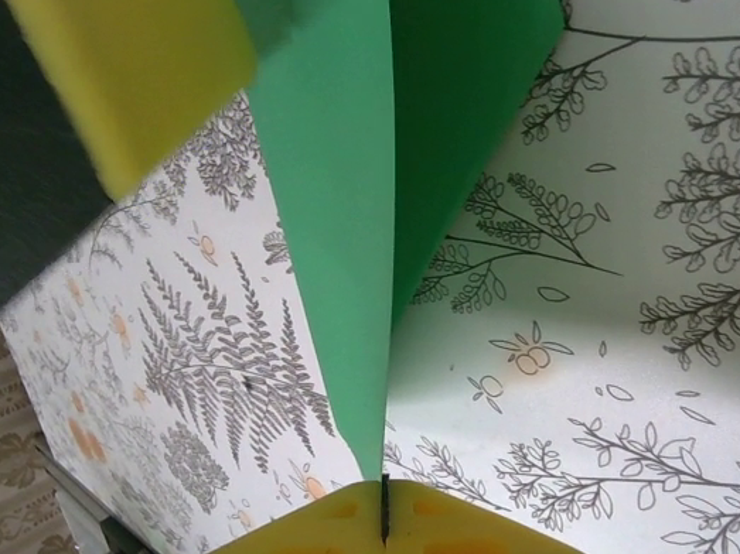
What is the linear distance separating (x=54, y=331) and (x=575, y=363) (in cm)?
39.4

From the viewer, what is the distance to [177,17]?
0.277 ft

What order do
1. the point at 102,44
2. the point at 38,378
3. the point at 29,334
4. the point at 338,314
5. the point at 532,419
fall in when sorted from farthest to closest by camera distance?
1. the point at 38,378
2. the point at 29,334
3. the point at 338,314
4. the point at 532,419
5. the point at 102,44

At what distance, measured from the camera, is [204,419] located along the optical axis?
0.853 ft

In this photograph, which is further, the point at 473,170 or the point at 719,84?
the point at 473,170

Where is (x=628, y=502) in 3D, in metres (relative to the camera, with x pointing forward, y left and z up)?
(0.115, -0.056, -0.048)

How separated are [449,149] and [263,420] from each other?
0.479ft

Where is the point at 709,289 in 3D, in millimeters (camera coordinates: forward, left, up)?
(92, -57, -2)

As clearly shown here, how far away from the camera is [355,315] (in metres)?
0.14

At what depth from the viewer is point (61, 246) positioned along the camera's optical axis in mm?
76

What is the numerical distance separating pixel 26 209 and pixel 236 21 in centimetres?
4.7

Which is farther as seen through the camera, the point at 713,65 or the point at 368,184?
the point at 368,184

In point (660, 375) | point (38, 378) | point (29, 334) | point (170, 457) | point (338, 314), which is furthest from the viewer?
point (38, 378)

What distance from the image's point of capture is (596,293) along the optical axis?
0.348ft

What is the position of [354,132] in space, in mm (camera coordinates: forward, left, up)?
(123, 3, 32)

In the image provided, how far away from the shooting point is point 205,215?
198 millimetres

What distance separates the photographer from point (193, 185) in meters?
0.20

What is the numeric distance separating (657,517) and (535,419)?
0.03m

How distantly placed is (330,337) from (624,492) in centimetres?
8.3

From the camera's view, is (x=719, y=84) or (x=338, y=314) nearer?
(x=719, y=84)

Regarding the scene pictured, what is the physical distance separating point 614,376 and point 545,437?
25mm

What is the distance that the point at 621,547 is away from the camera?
120 millimetres

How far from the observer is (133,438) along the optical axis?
0.35 metres
